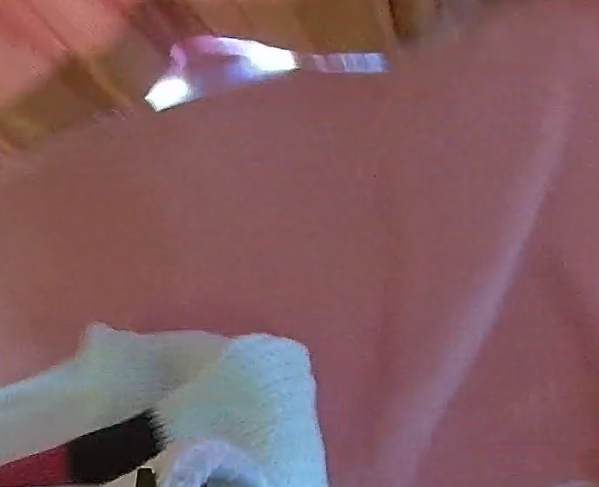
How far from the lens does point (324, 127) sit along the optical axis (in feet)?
1.176

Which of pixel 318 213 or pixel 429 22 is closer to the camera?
pixel 318 213

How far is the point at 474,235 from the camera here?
0.850ft

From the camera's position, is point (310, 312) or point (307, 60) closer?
point (310, 312)

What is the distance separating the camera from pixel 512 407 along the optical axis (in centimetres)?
19.5

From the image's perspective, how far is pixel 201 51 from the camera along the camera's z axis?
46.3 cm

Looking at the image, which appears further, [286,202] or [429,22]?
[429,22]

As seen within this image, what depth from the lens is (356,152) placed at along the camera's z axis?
0.329 meters

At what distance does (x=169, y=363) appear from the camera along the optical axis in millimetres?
249

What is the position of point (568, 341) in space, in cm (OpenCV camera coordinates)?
(11.8, 3.4, 20.6)

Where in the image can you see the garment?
(256, 405)

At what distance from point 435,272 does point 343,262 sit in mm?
47

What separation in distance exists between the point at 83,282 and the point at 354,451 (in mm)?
214

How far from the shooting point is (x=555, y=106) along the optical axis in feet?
1.019

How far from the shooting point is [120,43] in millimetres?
419

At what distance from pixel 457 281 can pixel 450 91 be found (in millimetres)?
160

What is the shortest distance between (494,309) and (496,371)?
31mm

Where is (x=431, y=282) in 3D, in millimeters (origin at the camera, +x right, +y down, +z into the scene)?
(63, 16, 246)
